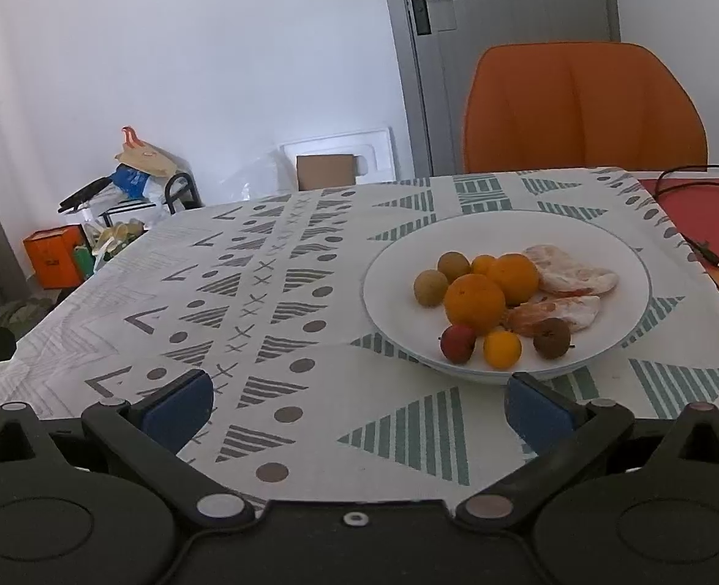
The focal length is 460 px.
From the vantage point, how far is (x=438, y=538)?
0.172 ft

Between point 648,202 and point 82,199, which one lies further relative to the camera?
point 82,199

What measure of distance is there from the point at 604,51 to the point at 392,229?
63.1 centimetres

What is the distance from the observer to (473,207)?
0.489 meters

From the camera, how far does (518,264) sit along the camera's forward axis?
1.051 ft

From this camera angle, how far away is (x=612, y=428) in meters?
0.076

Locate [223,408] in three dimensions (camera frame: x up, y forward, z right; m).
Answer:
(-0.081, 0.304, -0.094)

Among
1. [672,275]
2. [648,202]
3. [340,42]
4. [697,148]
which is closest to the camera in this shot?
[672,275]

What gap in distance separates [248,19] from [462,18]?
0.845 m

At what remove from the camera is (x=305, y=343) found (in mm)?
350

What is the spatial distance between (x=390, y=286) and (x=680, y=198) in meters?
0.396

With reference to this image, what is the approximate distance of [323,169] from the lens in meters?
1.821

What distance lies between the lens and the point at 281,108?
1.764m

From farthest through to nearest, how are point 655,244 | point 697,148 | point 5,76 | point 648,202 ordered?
point 5,76 → point 697,148 → point 648,202 → point 655,244

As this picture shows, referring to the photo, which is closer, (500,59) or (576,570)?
(576,570)

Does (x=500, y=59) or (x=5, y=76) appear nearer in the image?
(x=500, y=59)

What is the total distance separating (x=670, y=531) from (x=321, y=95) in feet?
6.119

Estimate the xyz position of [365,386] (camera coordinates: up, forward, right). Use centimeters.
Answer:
(-6.2, 29.9, 0.4)

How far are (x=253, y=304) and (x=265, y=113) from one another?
1.596 m

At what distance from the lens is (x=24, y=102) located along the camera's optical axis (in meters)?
1.873

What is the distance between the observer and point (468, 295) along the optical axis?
0.985 ft

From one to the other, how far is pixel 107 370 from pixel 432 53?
5.289ft

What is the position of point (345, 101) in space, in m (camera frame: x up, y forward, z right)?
(0.757, 1.712, -0.057)
